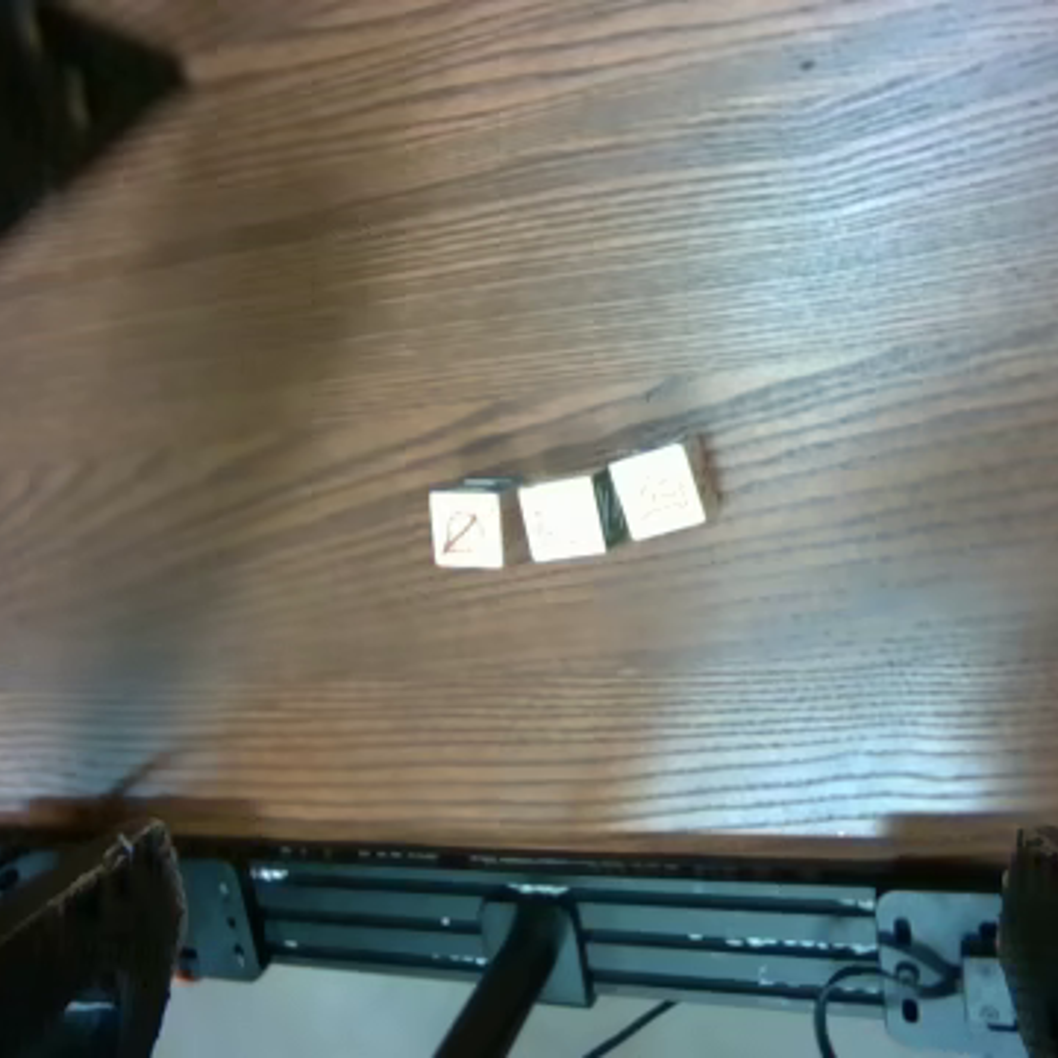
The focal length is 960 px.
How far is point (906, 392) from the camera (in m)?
0.35
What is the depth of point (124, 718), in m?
0.51
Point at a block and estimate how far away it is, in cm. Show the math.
Position in the image: (662, 486)
Edge pixels: (622, 504), (706, 478)
Apparent size = √((706 - 622)² + (504 - 478)²) = 88 px
Real size ≈ 3.3 cm
Distance from the camera = focal length × real size / apparent size = 960 × 3.3 / 88 = 36.0 cm
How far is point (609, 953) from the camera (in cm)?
42.0
